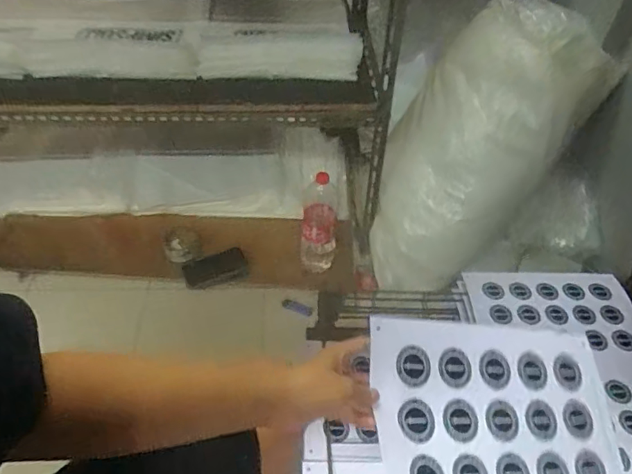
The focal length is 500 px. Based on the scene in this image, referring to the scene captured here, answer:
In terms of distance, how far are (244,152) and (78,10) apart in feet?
1.825

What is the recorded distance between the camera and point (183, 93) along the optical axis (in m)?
1.170

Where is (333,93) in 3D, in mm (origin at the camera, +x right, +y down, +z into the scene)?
(42, -346, 1215)

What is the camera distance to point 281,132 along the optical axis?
153.5 cm

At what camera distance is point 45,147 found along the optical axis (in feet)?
5.107

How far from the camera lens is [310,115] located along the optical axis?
1098 mm

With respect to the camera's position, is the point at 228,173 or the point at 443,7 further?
the point at 443,7

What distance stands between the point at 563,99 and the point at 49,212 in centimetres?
137.3

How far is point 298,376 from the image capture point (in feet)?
1.551

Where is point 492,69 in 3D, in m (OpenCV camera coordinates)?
(0.405, -0.384, 1.154)

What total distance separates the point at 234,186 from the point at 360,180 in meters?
0.419

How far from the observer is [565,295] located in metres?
1.015

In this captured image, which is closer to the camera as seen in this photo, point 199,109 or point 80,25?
point 199,109

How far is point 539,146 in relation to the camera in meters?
1.154

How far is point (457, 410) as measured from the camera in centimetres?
55.1

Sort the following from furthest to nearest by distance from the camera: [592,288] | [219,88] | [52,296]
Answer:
[52,296]
[219,88]
[592,288]

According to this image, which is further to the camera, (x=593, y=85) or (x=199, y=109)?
(x=593, y=85)

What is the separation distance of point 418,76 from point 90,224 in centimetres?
107.1

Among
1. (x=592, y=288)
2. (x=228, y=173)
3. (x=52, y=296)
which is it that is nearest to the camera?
(x=592, y=288)

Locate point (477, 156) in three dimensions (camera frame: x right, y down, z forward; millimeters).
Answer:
(381, -191, 1189)

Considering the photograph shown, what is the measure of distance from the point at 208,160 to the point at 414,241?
657 millimetres

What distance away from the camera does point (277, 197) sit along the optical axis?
1.493 metres

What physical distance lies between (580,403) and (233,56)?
3.105 ft
